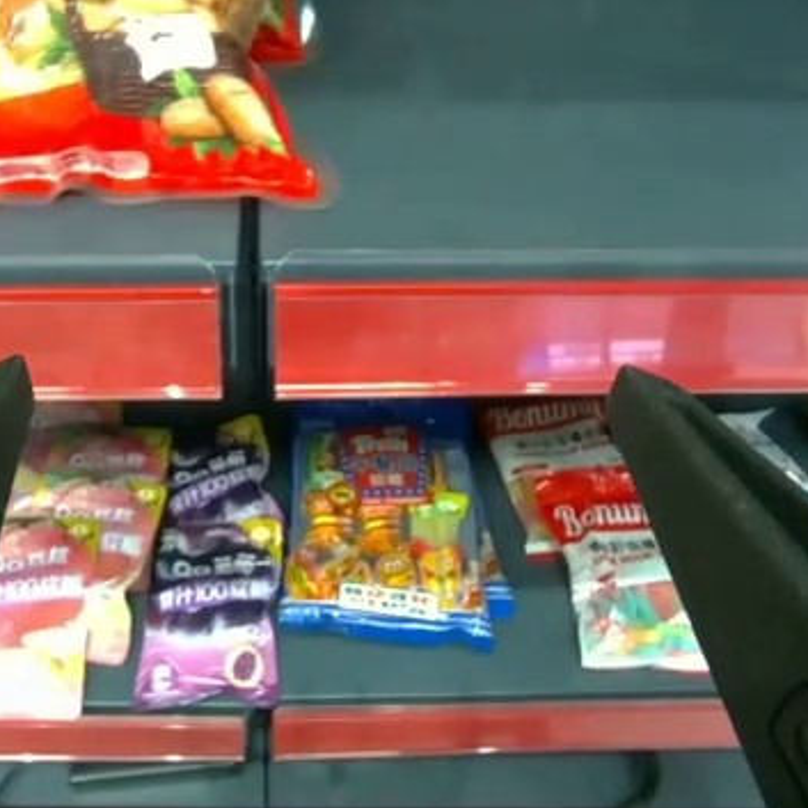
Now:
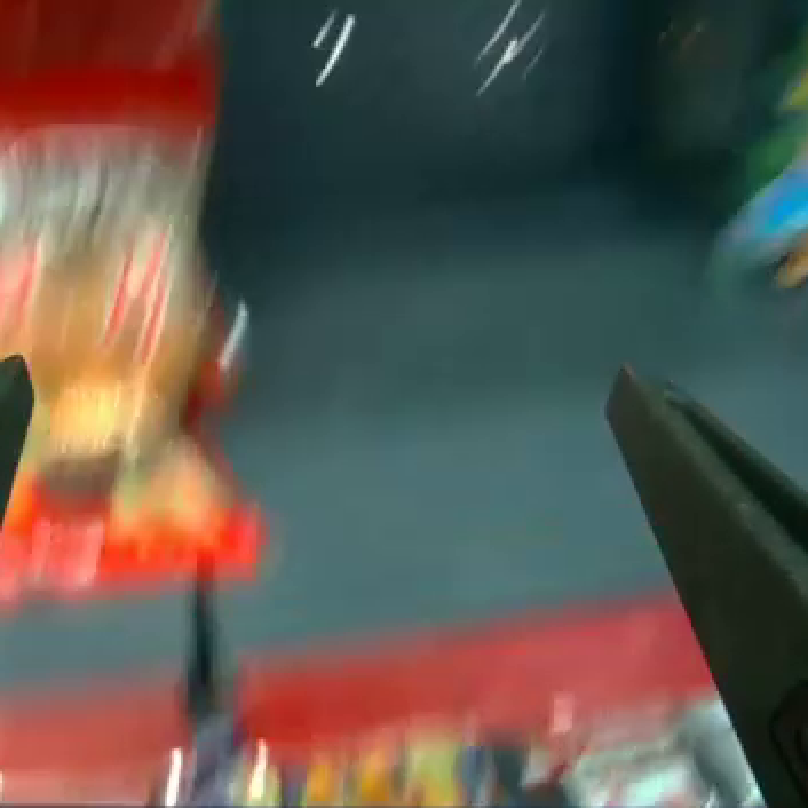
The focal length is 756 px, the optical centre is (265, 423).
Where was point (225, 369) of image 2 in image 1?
[304, 42]
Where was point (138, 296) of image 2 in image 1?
out of view
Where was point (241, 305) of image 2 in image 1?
out of view
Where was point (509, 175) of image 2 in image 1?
out of view
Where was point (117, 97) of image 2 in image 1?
out of view
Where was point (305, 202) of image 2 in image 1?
out of view
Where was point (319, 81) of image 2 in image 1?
out of view
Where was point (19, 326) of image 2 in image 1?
out of view
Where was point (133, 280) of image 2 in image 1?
out of view
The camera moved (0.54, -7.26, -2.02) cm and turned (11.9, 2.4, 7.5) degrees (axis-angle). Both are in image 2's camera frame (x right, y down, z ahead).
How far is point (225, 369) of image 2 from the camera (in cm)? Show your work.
Same point in image 1: (304, 42)
Lens distortion: small
With the camera's turn undone = (304, 42) rotated by (-11.9, -2.4, -7.5) degrees = (234, 223)
Parallax in y = 223 − 369 = -146 px
Pixels from centre = 223 − 423 = -200 px
Depth = (focal length × move down − pixels from centre × move ahead) / parallax = (756 × (-7.26) − (-200) × (-2.02)) / (-146) = (-5488.56 − 404) / (-146) = -5892.56 / (-146) = 40.4 cm
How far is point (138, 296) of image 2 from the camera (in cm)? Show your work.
Same point in image 1: out of view, so can't triangulate
Depth ≈ 31.3 cm
